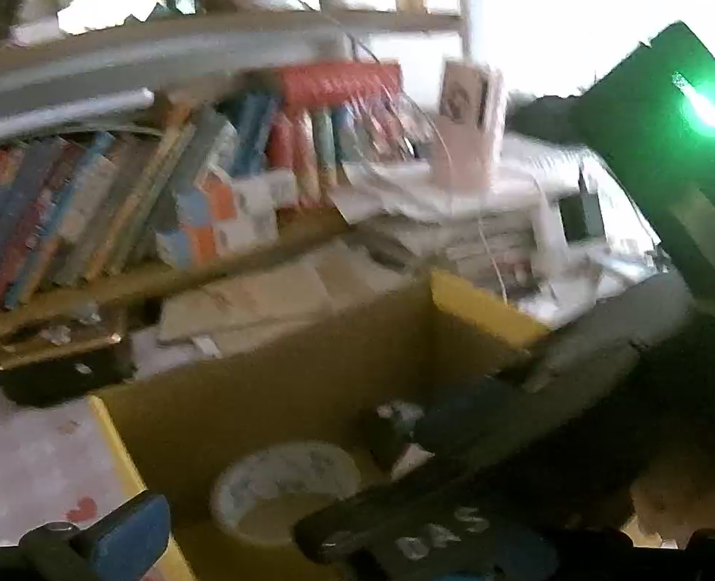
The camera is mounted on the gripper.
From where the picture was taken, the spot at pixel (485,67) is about sixty centimetres away.
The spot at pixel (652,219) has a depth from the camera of nine centimetres.
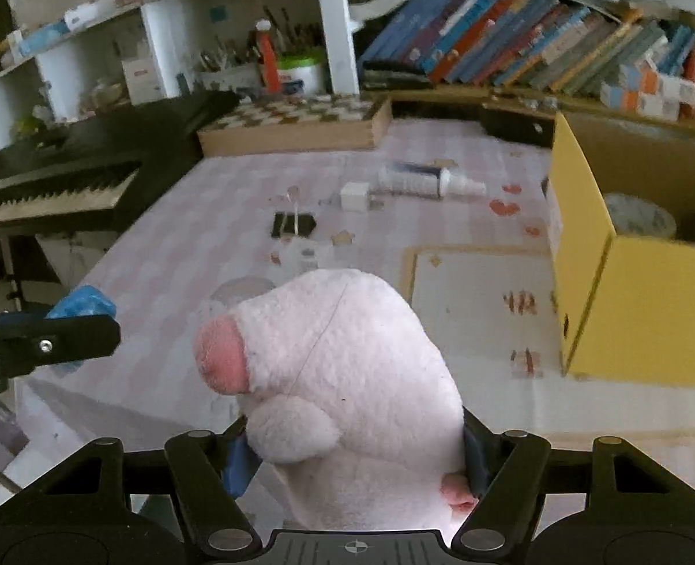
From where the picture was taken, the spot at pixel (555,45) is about sixty-one centimetres away.
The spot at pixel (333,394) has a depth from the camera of ten centimetres.
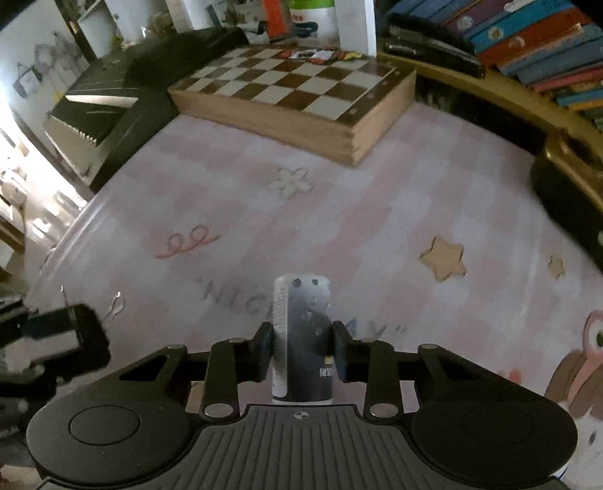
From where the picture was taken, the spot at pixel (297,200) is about twenty-three centimetres away.
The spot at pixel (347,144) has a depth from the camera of twenty-one centimetres.
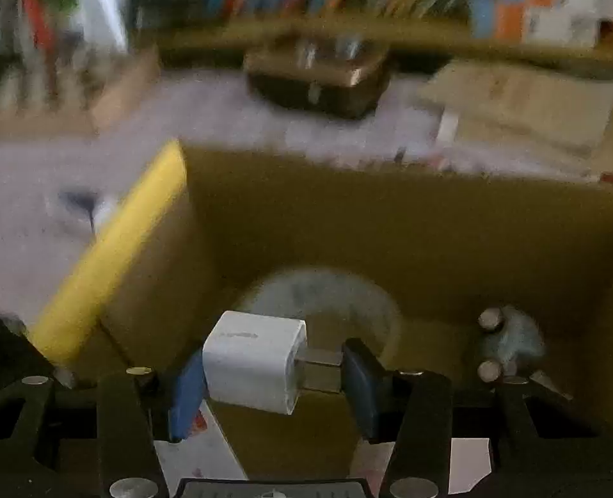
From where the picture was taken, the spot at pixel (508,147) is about thirty-eight centimetres away.
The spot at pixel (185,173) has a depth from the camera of twenty-four centimetres.
